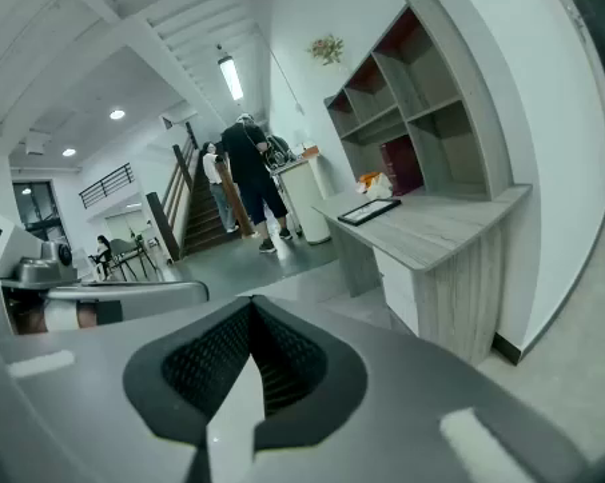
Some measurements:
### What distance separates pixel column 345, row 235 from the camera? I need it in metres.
1.332 m.

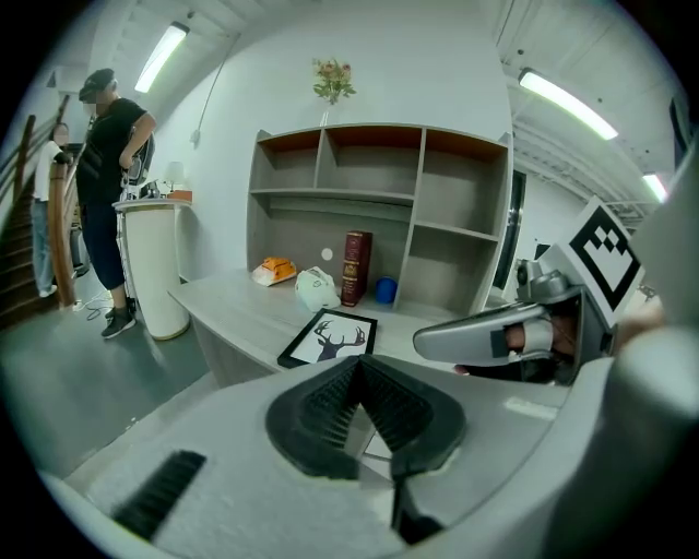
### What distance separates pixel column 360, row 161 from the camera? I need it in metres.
0.524 m.

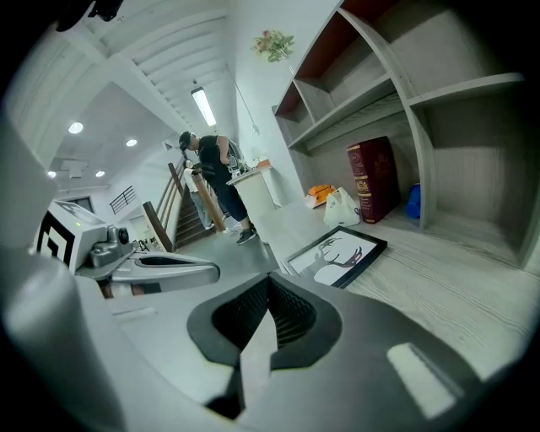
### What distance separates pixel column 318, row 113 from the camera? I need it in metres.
0.382 m.

